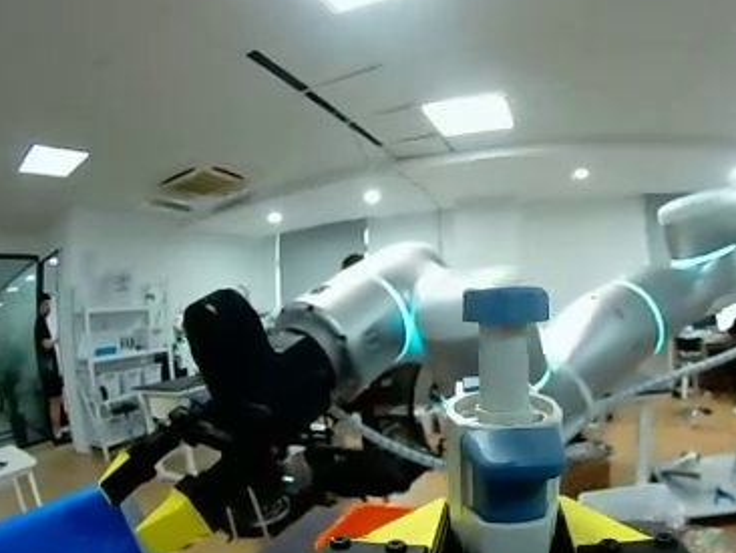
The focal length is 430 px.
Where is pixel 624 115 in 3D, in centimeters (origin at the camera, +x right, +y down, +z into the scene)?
(189.2, -136.8, 276.8)

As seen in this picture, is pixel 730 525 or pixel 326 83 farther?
pixel 326 83

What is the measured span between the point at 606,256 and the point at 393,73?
3.54 metres

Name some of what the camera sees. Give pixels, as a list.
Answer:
- pipette (499, 445)

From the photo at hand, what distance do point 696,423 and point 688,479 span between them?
5.124ft

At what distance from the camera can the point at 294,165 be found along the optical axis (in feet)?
13.37

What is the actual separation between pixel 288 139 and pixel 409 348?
3388 millimetres

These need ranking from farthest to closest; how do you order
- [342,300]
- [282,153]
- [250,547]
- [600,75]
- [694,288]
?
[282,153]
[600,75]
[250,547]
[694,288]
[342,300]

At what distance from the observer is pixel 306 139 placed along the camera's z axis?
11.400 ft

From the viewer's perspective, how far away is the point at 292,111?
2952 mm

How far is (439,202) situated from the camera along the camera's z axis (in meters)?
5.28

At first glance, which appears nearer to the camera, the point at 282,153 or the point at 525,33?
the point at 525,33

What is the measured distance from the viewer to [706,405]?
3.12 meters

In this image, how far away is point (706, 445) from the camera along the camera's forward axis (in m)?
2.21

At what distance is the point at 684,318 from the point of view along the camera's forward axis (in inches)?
15.44

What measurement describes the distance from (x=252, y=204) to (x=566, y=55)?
356.0 centimetres

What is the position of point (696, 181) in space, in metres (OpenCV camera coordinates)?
(3.569, -1.250, 3.707)

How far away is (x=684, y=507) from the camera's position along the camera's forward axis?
1.38 m
